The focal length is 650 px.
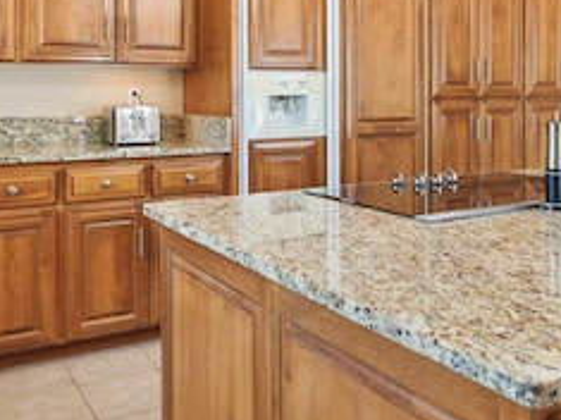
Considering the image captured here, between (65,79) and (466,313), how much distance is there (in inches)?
117

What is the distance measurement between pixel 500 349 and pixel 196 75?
3000 millimetres

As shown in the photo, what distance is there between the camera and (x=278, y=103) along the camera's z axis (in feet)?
11.0

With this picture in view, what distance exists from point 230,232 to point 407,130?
2.58 meters

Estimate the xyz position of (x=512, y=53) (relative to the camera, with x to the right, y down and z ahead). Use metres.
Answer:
(1.51, -1.04, 4.19)

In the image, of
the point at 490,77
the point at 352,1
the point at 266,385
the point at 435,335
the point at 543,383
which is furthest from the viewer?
the point at 490,77

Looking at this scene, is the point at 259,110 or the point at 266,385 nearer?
the point at 266,385

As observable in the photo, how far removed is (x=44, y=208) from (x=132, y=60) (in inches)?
35.1

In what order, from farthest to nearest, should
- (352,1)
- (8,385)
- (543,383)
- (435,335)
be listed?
(352,1)
(8,385)
(435,335)
(543,383)

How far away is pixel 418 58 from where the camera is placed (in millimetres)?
3774

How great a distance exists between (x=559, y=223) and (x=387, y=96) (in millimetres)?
2257

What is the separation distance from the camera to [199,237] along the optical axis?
4.74 ft

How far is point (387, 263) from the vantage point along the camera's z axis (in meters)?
1.19

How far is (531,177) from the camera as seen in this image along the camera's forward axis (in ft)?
7.55

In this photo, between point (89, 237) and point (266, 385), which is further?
point (89, 237)

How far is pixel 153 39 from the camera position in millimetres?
3312

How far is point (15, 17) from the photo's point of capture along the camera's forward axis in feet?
9.71

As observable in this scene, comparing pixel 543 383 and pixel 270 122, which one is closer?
pixel 543 383

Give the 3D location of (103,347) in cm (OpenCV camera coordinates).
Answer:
(-85, 63, 323)

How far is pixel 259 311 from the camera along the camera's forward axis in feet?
4.45

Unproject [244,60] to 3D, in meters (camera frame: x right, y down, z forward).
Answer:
(-0.18, -0.76, 3.19)

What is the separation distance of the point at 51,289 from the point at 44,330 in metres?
0.18

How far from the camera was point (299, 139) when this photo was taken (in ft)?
11.3
